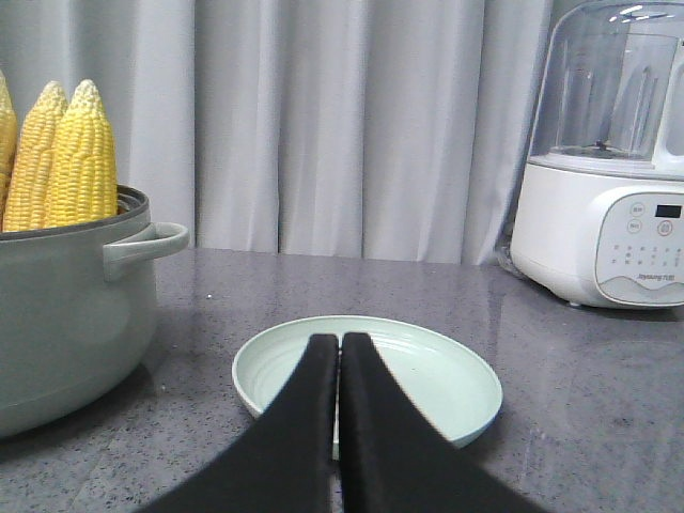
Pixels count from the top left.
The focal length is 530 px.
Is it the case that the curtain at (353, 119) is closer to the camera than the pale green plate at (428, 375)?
no
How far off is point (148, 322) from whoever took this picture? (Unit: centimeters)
39.5 centimeters
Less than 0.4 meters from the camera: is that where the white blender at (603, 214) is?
no
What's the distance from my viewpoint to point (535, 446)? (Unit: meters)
0.360 meters
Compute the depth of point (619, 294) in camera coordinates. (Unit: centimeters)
61.1 centimeters
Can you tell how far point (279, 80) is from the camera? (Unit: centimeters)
73.7 centimeters
